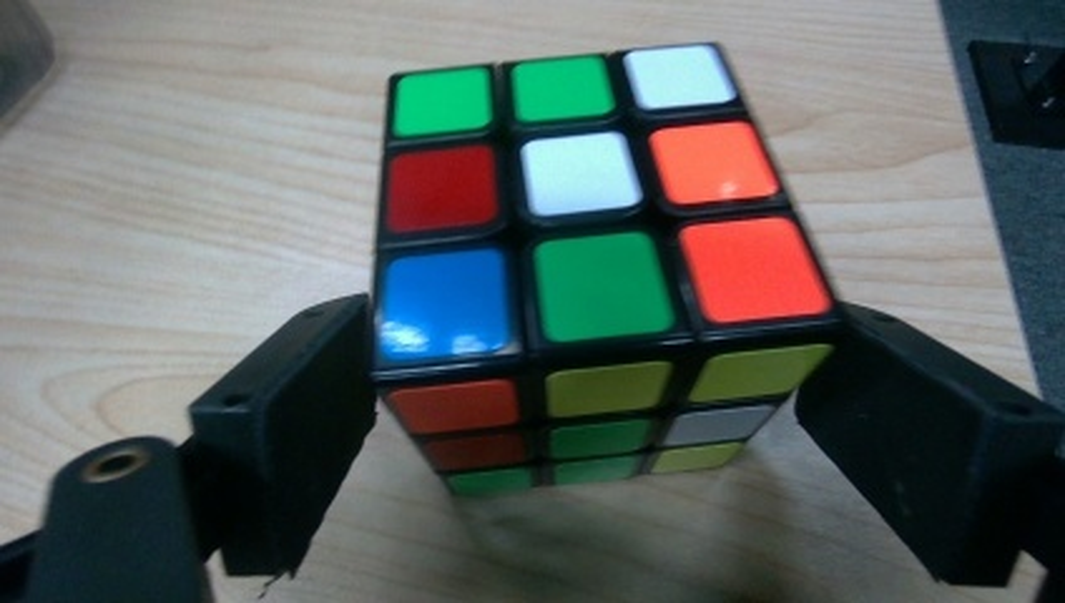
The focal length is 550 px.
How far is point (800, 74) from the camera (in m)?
0.170
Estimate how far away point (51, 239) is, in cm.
14.9
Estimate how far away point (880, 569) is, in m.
0.098
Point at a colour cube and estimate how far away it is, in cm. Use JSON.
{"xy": [609, 315], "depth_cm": 5.8}
